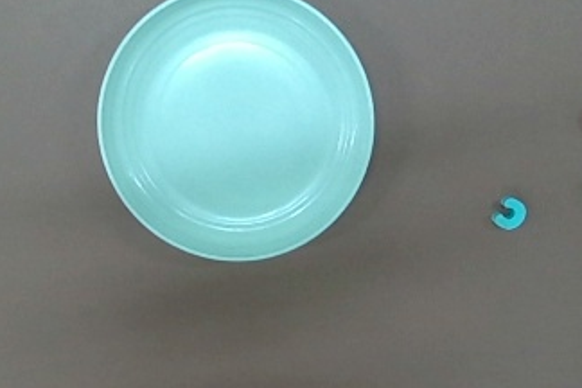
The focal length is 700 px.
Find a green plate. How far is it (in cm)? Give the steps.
Position in the image: (236, 121)
Endpoints: (97, 123), (374, 123)
Span in pixels = 374 - 97 = 277 px
Physical span: about 19.8 cm
Distance = focal length * physical span / span in pixels = 700 * 19.8 / 277 = 50.0 cm
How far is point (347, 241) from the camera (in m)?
0.550
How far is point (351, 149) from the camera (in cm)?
50.9
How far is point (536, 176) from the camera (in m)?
0.536
